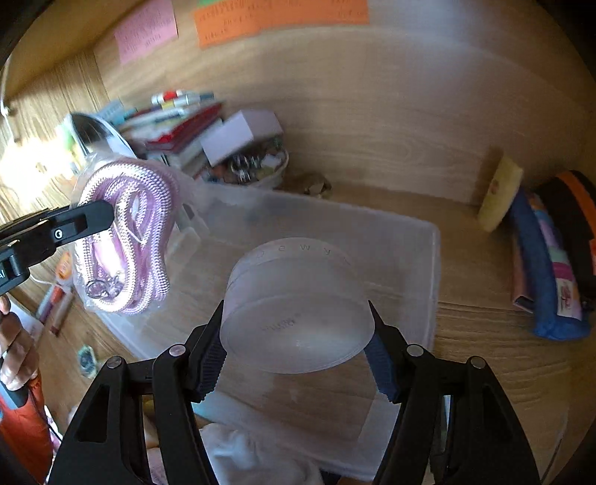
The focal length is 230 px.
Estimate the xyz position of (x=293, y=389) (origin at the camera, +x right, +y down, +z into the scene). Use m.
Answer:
(-0.001, 0.108, 0.152)

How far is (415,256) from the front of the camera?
0.162 m

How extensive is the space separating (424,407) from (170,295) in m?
0.243

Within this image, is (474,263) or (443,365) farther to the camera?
(474,263)

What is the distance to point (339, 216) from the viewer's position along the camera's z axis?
17.2cm

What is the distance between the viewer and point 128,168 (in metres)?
0.102

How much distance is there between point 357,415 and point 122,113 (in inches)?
21.23

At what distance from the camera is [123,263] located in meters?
0.121

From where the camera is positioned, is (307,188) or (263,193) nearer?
(263,193)

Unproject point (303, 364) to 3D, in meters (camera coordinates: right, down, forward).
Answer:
(0.004, 0.054, 0.097)

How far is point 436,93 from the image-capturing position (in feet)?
0.552

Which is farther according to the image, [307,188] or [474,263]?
[307,188]

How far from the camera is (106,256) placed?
118 millimetres

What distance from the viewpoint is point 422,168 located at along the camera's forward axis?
0.798ft

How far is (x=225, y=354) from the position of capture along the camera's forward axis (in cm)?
9.2

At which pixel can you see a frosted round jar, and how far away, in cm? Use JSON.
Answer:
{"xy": [298, 310], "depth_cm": 7.6}

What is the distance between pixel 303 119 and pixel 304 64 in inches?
2.81

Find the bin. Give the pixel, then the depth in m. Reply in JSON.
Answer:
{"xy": [428, 269], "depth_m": 0.127}

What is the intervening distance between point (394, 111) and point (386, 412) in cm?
28.7

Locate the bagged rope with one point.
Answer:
(127,239)
